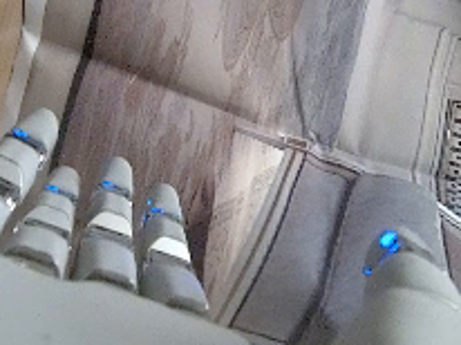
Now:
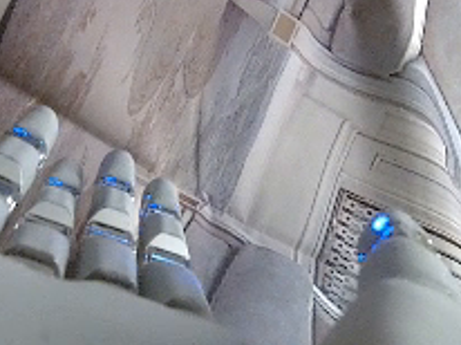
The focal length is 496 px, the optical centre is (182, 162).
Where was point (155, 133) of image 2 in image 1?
[253, 83]
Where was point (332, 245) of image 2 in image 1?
[449, 159]
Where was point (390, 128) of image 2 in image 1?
out of view
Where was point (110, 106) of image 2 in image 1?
[207, 66]
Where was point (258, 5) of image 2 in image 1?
out of view
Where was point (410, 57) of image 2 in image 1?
out of view
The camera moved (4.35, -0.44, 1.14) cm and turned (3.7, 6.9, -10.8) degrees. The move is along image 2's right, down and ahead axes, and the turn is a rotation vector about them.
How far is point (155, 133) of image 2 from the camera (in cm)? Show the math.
Match in image 1: (253, 83)
Lens distortion: small, but non-square pixels can throw off triangulation
Depth by eye: about 45.6 cm
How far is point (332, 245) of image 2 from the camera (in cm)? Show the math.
Match in image 1: (449, 159)
Lens distortion: small, but non-square pixels can throw off triangulation
Depth by eye: about 49.4 cm
